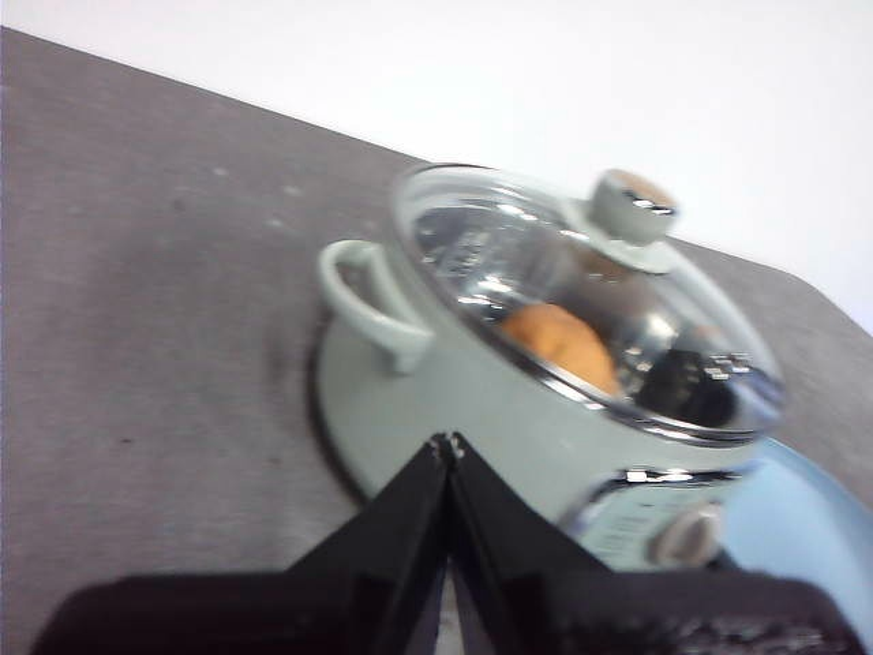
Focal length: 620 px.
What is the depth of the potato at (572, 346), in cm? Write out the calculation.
Actual size ~ 6.9 cm
Edge pixels: (517, 312), (616, 374)
Size in pixels = sqrt((616 - 517)**2 + (374 - 312)**2) = 117 px
Depth = focal length * actual size / size in pixels = 620 * 6.9 / 117 = 36.6 cm
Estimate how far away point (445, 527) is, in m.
0.115
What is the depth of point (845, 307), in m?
1.165
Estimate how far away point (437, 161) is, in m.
0.835
